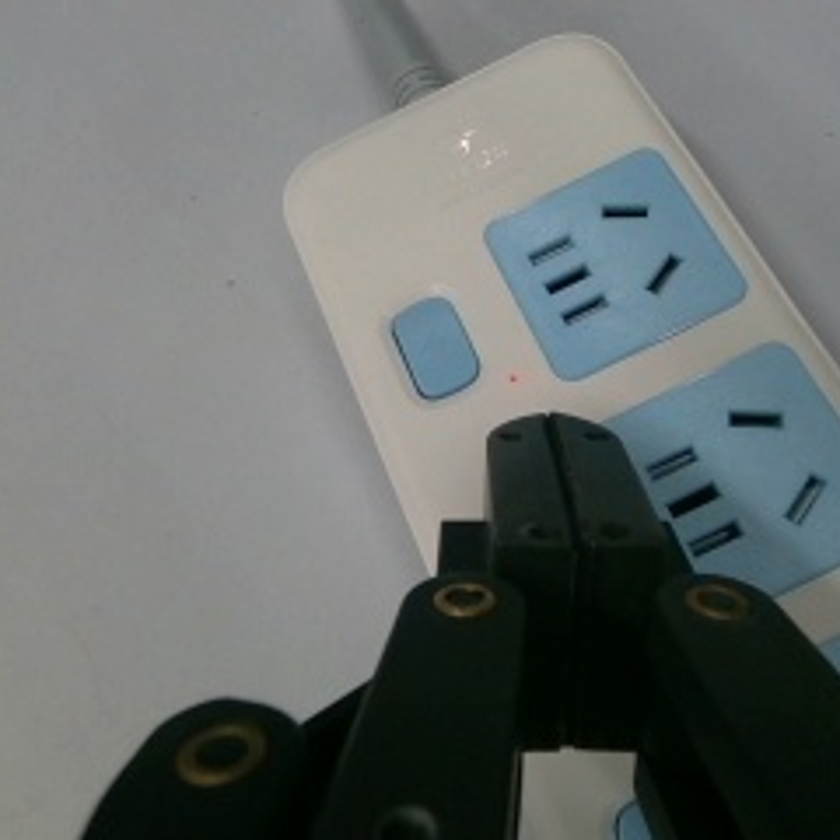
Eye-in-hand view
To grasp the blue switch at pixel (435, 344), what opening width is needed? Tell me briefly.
Measured across, the blue switch at pixel (435, 344) comes to 1.2 cm.
